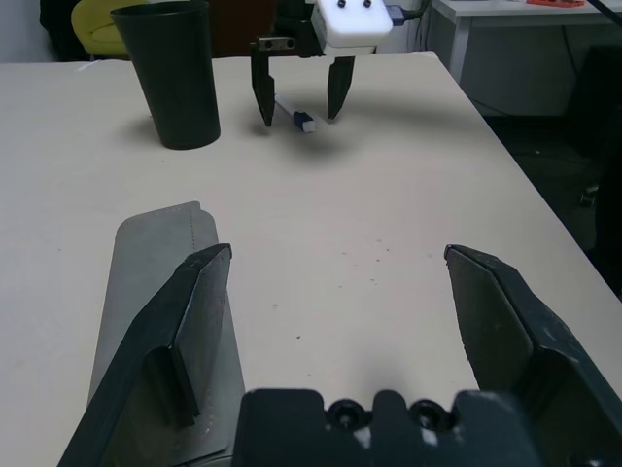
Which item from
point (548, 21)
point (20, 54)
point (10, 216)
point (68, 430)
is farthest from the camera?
point (20, 54)

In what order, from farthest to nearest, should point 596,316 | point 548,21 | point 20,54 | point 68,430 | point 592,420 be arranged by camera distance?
1. point 20,54
2. point 548,21
3. point 596,316
4. point 68,430
5. point 592,420

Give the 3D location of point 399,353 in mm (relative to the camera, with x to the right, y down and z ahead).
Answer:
(42, 56, 180)

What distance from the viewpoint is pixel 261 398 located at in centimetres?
6.3

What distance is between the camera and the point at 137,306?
0.176m

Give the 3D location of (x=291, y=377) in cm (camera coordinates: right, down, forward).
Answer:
(-0.9, 6.4, 17.3)

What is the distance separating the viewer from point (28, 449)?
152 millimetres

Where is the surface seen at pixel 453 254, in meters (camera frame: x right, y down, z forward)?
(0.044, 0.006, 0.118)

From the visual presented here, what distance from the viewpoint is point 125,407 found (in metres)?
0.065

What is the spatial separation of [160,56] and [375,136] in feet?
0.663

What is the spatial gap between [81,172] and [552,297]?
373 mm

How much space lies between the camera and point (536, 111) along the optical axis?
218.5cm

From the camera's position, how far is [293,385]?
0.558 feet

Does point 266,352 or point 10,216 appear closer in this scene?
point 266,352

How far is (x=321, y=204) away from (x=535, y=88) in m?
2.343

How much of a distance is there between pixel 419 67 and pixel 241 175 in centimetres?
37.1

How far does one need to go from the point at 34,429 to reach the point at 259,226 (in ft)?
0.524

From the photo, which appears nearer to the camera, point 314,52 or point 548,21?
point 314,52

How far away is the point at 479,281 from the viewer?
0.101 meters

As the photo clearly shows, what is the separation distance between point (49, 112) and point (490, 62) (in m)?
2.183

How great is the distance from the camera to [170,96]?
33.5 centimetres

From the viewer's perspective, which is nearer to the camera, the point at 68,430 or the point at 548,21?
the point at 68,430

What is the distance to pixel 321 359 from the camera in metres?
0.180
